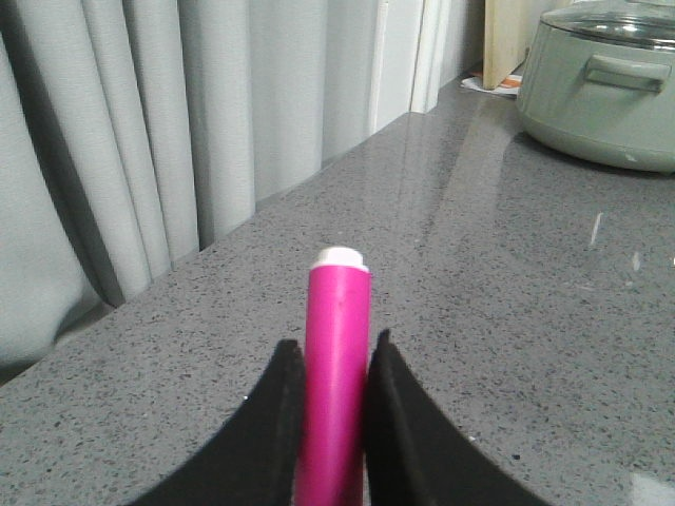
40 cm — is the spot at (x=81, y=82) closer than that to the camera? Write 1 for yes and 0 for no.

1

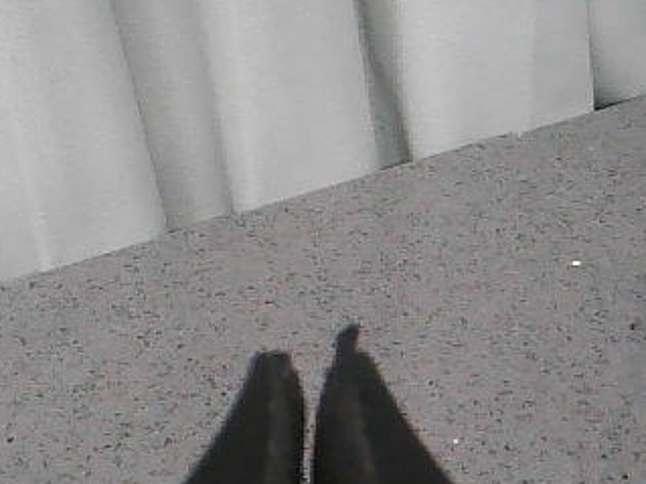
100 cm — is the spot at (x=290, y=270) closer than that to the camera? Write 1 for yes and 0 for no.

1

